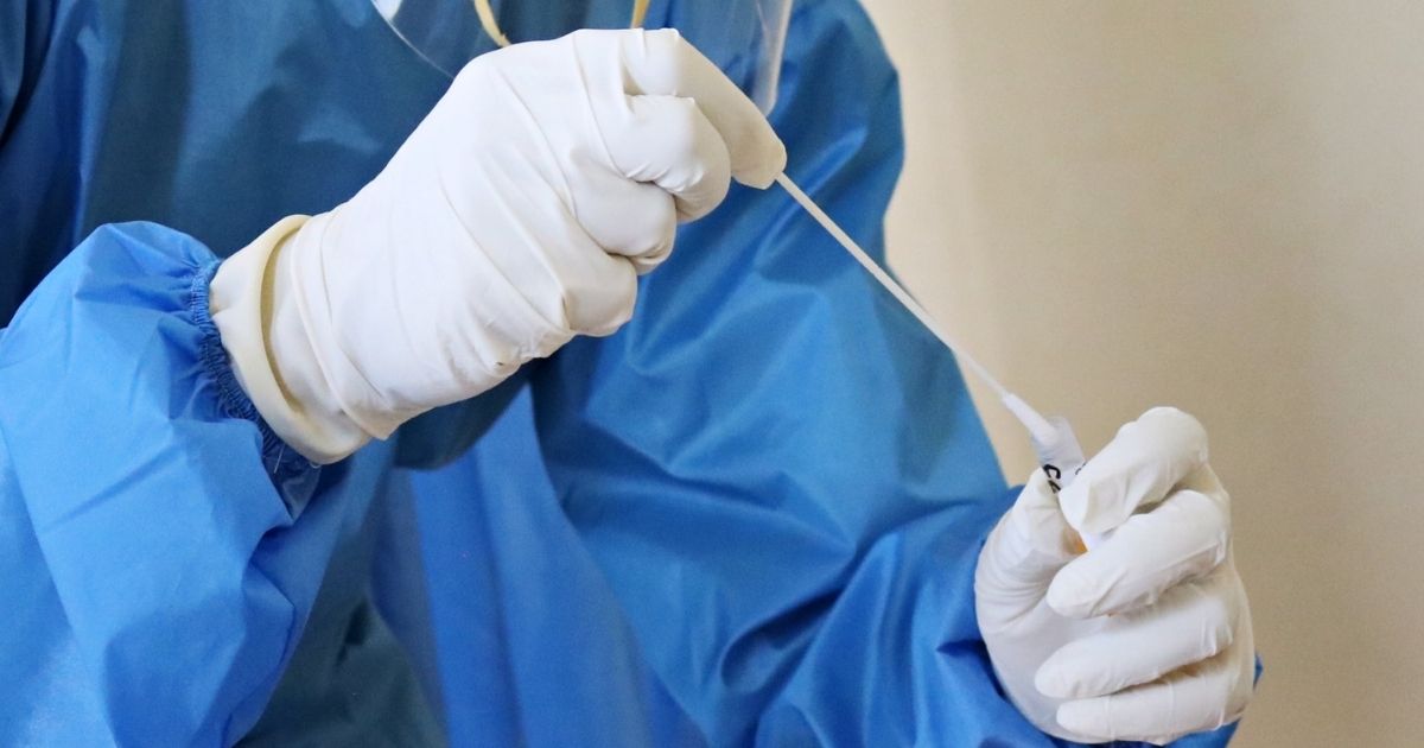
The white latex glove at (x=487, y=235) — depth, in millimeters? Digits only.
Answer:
625
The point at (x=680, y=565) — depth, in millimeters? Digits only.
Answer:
841
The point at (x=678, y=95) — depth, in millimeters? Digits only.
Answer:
635
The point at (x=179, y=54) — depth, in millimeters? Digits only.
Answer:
762
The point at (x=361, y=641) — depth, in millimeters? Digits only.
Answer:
778
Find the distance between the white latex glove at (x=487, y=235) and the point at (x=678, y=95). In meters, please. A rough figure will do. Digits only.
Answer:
0.08
